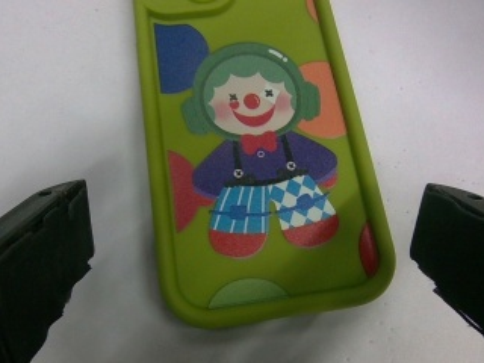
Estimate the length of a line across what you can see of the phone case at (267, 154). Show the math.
Actual size ≈ 7.4 cm
Opposite edges: (148, 166), (365, 145)
Size in pixels = √((365 − 148)² + (166 − 145)²) = 218 px
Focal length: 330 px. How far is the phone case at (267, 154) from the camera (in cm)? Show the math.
Depth = focal length × actual size ÷ size in pixels = 330 × 7.4 ÷ 218 = 11.2 cm
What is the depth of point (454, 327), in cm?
11.0
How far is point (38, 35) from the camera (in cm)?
13.3
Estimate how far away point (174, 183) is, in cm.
10.9
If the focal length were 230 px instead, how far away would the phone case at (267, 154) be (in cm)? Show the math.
Depth = focal length × actual size ÷ size in pixels = 230 × 7.4 ÷ 218 = 7.8 cm
